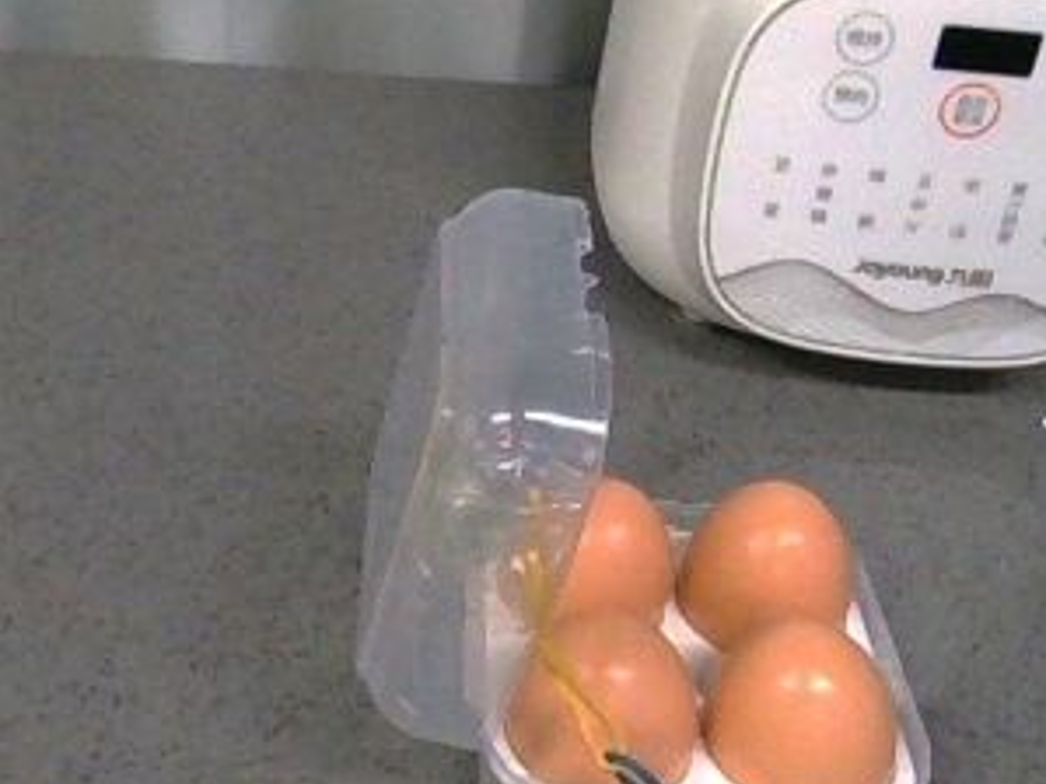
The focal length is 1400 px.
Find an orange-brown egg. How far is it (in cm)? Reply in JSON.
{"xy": [799, 722], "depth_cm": 28.8}
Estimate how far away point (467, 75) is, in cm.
72.5
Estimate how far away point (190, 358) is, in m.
0.490
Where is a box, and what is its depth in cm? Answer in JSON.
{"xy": [498, 411], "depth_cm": 23.7}
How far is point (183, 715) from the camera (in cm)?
34.9
